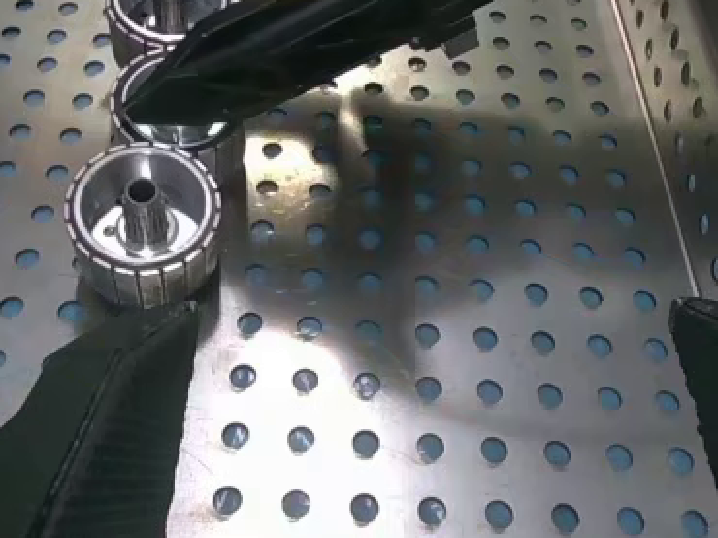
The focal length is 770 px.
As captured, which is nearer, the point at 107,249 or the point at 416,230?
the point at 107,249

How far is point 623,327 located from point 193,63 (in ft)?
0.422

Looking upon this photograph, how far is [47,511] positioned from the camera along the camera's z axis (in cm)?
6.1

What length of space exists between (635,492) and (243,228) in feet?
0.394

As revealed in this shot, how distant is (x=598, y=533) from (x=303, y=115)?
146 millimetres

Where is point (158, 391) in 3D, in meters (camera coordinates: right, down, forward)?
(-0.023, 0.014, 0.086)

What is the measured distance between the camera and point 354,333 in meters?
0.194

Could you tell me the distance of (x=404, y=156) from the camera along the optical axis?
0.231 meters

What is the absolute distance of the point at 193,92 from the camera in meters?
0.180

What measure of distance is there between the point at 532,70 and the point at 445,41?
0.069m

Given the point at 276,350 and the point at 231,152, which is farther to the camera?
the point at 231,152

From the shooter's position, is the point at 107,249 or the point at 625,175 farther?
the point at 625,175

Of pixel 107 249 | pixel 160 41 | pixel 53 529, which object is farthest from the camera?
pixel 160 41

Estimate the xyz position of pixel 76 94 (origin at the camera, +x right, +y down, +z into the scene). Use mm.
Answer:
(-89, -55, 236)

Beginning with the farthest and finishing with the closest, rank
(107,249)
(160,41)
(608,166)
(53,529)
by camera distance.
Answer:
(608,166) > (160,41) > (107,249) > (53,529)

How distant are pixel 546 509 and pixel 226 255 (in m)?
0.103

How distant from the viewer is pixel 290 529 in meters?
0.164

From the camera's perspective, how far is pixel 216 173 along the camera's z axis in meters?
0.216

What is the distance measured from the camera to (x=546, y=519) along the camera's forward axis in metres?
0.169

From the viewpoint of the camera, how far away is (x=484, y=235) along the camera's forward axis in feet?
0.705

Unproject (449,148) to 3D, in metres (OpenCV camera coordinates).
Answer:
(0.028, -0.037, 0.234)

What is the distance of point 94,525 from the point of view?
6.8 cm

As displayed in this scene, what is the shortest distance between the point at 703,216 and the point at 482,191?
0.203 feet
